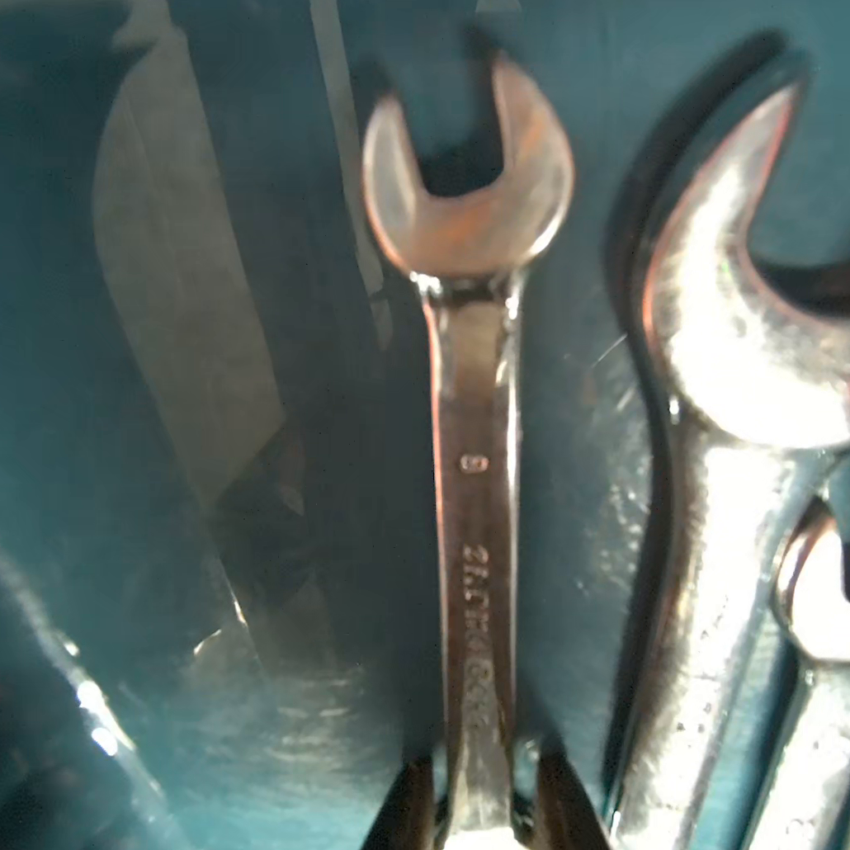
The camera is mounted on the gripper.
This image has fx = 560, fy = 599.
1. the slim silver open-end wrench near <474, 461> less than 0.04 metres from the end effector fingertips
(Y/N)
N
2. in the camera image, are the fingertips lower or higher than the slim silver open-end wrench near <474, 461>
lower
